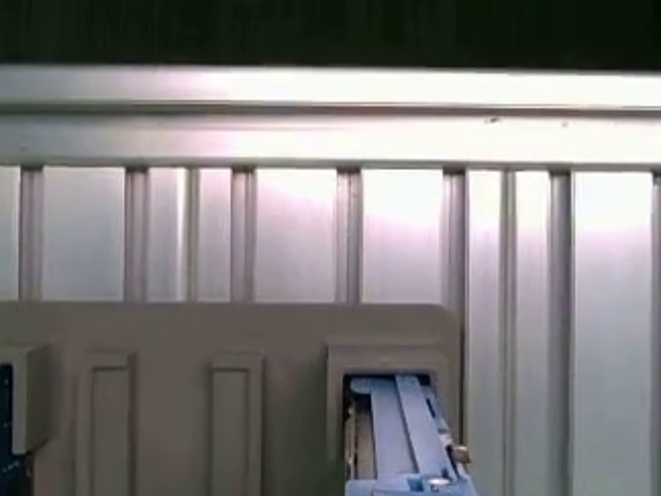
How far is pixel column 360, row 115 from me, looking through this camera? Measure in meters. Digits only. 0.300
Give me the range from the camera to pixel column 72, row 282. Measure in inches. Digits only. 11.9
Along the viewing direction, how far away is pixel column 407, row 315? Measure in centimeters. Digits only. 29.4
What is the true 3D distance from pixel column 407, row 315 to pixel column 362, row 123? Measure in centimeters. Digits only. 7.3
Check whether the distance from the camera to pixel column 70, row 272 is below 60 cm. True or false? True.
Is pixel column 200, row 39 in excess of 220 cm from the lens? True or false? False.
